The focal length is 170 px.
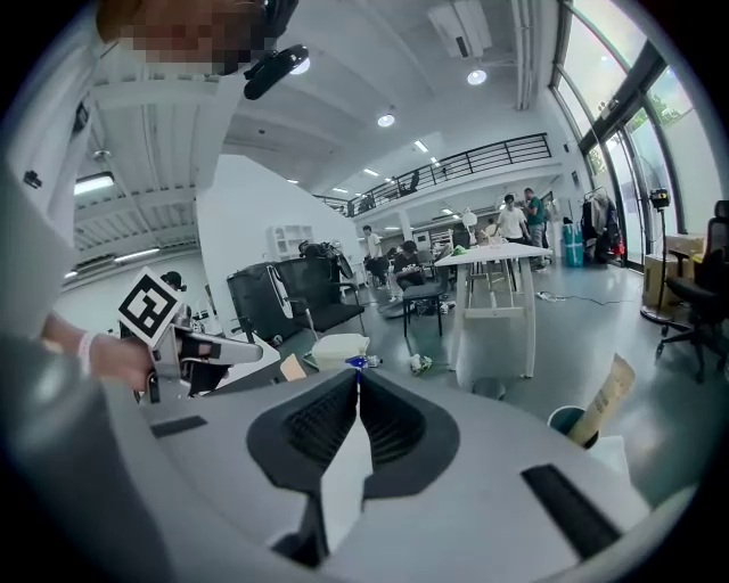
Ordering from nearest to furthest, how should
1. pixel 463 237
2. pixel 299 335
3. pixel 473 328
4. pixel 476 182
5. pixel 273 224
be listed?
1. pixel 473 328
2. pixel 299 335
3. pixel 463 237
4. pixel 273 224
5. pixel 476 182

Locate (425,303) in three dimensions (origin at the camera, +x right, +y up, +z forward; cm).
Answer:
(79.5, -22.9, 215.5)

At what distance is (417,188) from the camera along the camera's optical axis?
547.7 centimetres

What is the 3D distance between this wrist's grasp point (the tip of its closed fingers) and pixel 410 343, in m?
1.513

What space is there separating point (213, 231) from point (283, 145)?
4.806 m

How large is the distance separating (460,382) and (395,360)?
20.35 inches

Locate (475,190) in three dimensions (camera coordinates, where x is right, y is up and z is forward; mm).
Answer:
(3231, 2767, 4107)

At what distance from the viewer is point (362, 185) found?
21.804 feet

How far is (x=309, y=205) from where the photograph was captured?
3870 mm

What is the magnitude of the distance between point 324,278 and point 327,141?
6247 mm

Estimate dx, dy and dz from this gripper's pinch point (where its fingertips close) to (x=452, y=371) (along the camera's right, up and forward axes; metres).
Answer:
(0.591, -0.515, 0.886)

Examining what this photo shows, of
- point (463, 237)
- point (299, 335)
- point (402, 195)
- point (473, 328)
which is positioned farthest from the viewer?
point (402, 195)

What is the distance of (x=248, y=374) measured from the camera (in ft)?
2.121

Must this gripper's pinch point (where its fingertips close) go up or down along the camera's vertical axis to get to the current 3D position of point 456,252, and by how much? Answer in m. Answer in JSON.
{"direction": "up", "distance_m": 0.280}

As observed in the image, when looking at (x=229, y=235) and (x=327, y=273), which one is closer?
(x=327, y=273)

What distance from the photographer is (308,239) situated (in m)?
3.692

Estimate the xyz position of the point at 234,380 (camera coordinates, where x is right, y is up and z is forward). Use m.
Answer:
(-0.574, -0.420, 0.594)

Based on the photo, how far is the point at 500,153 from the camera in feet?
10.961

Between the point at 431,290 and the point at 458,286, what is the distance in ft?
2.094

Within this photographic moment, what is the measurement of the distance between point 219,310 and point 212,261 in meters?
0.724

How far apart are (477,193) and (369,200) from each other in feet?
13.036

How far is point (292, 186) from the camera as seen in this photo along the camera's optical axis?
11.577 ft

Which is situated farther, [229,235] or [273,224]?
[273,224]

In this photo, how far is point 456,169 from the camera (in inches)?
177.86

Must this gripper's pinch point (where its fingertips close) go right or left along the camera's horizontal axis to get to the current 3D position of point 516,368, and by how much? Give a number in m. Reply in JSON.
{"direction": "right", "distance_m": 0.967}

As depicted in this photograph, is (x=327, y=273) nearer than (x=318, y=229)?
Yes

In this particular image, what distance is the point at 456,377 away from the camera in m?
0.935
